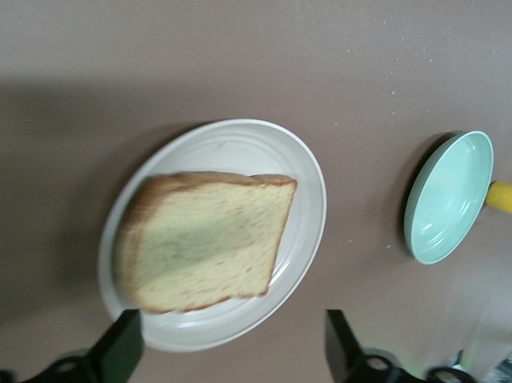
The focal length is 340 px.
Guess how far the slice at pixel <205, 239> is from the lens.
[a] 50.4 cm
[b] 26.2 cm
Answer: b
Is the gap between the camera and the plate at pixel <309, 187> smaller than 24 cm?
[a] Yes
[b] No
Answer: b
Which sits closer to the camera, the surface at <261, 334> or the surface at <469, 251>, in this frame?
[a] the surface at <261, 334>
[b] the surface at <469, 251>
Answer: a
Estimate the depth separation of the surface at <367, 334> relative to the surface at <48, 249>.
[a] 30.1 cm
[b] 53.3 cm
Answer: a
